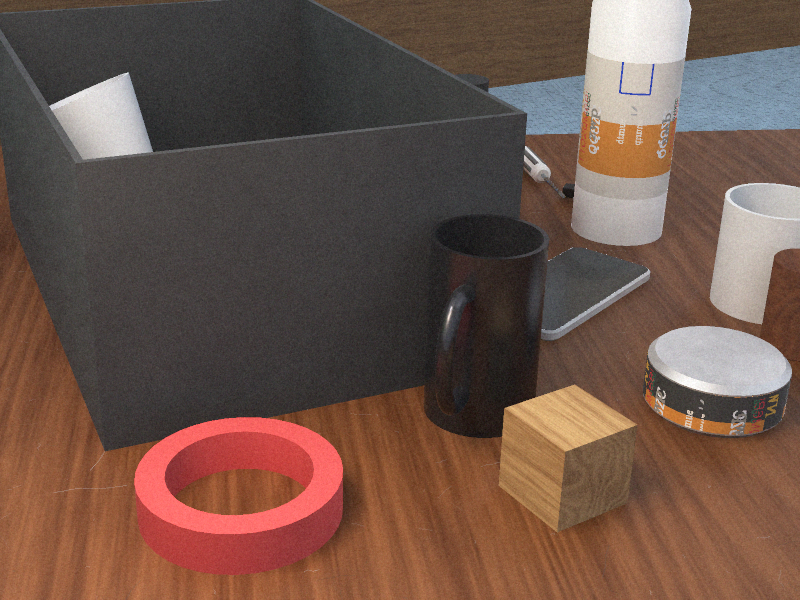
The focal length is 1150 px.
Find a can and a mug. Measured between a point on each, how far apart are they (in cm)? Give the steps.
Can: at (716, 381), depth ≈ 66.6 cm
Mug: at (485, 319), depth ≈ 63.7 cm
Difference in the image plane ≈ 14.1 cm
Depth difference = 66.6 − 63.7 = 2.9 cm
Total distance = √(difference in the image plane² + depth difference²) = √(14.1² + 2.9²) = 14.4 cm
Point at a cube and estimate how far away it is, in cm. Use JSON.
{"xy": [566, 456], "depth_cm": 57.1}
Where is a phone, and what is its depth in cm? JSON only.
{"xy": [584, 288], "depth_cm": 84.3}
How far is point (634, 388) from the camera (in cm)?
72.7
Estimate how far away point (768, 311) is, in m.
0.770
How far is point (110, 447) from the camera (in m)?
0.648
